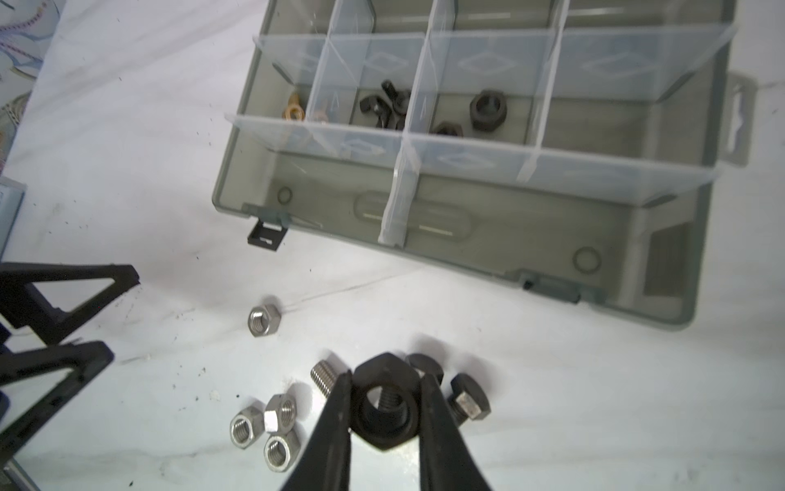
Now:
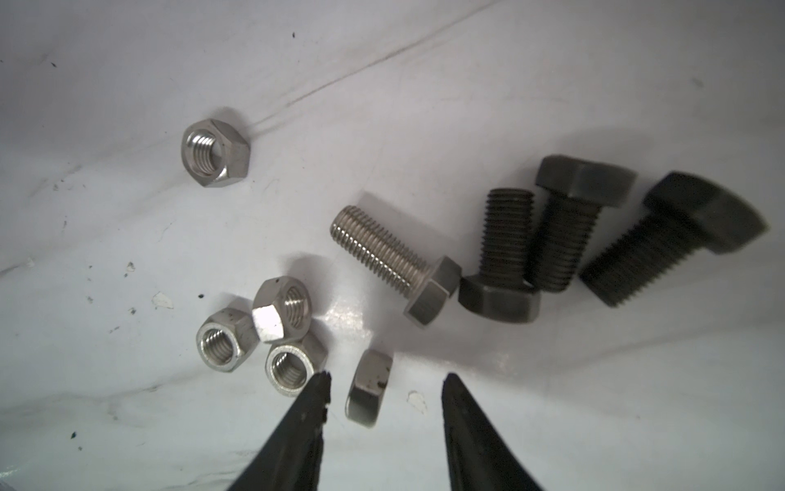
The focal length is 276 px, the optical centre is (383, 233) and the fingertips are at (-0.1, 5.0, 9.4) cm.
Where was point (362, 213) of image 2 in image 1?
[328, 365]
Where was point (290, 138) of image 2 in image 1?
[300, 317]
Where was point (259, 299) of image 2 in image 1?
[269, 405]
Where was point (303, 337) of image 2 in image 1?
[288, 432]
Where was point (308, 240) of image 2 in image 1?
[301, 373]
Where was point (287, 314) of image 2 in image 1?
[281, 417]
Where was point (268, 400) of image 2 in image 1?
[261, 474]
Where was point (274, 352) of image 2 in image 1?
[271, 440]
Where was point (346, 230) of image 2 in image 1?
[318, 374]
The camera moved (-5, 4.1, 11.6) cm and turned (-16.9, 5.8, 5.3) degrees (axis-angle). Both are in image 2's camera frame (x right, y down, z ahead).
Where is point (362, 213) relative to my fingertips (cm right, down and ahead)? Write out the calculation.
In image 1: (328, 365)
Lens distortion: small, but non-square pixels can throw off triangulation
Depth by eye: about 10.8 cm
Right of the camera = (x - centre x) * depth / focal length = (362 - 383) * 10.8 / 276 = -0.8 cm
Down from the camera = (y - centre y) * depth / focal length = (213 - 233) * 10.8 / 276 = -0.8 cm
From the fingertips = (right, down, depth) - fingertips = (-0.8, -0.8, 10.8) - (-0.1, 5.0, 9.4) = (-0.7, -5.8, 1.4) cm
Between the fingers? no
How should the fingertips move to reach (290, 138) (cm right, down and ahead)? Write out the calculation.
In image 1: (300, 317)
Lens distortion: small, but non-square pixels can throw off triangulation
Depth by eye: about 11.6 cm
Right of the camera: about -3.9 cm
Down from the camera: about -3.7 cm
From the fingertips = (right, down, depth) - fingertips = (-3.9, -3.7, 11.6) - (-0.1, 5.0, 9.4) = (-3.8, -8.7, 2.2) cm
Between the fingers? no
